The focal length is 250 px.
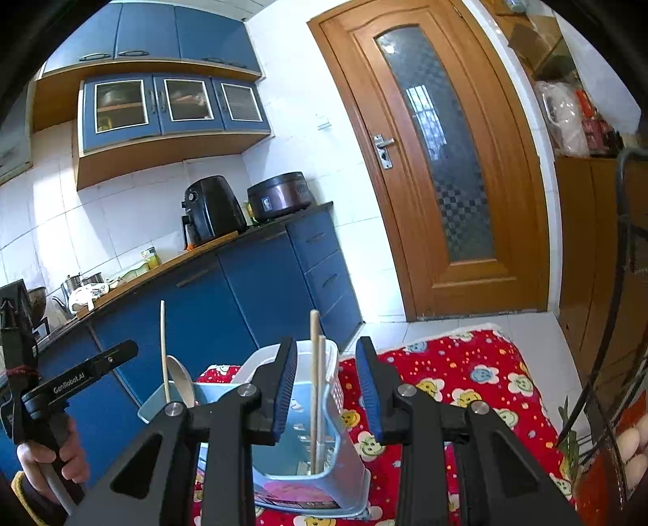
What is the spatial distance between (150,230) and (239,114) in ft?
2.55

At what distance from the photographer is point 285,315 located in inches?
39.41

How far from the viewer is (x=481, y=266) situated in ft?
3.54

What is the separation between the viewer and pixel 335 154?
120.7cm

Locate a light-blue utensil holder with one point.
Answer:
[299,477]

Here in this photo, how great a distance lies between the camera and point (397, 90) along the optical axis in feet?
2.95

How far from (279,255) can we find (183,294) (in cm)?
45.1

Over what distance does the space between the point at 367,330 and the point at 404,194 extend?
0.83 m

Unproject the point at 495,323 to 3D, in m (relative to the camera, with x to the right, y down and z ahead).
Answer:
(0.898, 0.219, 1.069)

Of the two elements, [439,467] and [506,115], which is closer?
[439,467]

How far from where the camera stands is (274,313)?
94.9 centimetres

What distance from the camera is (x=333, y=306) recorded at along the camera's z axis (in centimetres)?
130.9

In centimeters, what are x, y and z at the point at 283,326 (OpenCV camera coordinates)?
(-16.7, 18.2, 98.0)

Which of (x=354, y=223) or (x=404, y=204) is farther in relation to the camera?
(x=354, y=223)

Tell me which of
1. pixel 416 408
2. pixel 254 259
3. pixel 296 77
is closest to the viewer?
pixel 416 408

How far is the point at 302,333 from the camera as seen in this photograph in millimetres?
1078

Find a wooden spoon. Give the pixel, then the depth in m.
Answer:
[180,376], 0.191 m

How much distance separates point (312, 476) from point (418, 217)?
3.978 ft

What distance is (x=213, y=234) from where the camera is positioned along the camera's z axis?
911mm
